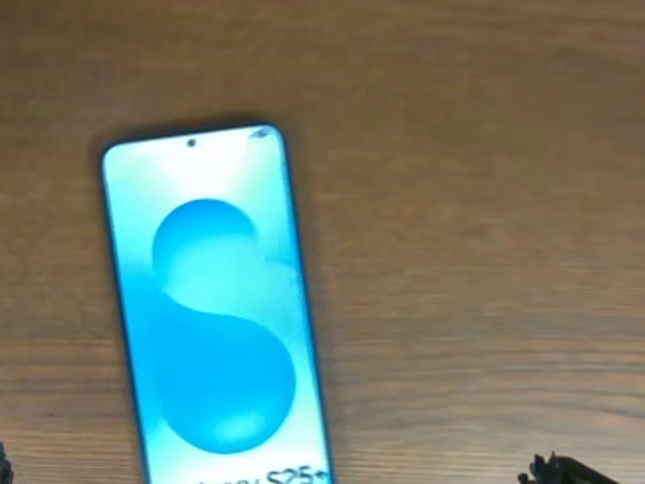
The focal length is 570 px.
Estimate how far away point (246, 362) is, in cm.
23.2
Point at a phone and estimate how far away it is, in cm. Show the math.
Pixel: (205, 253)
Opposite edges: (124, 338), (306, 312)
Apparent size = √((306 - 124)² + (338 - 312)²) = 184 px
Physical size ≈ 7.5 cm
Distance = focal length × physical size / apparent size = 570 × 7.5 / 184 = 23.2 cm
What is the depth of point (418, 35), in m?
0.249
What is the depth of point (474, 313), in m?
0.249
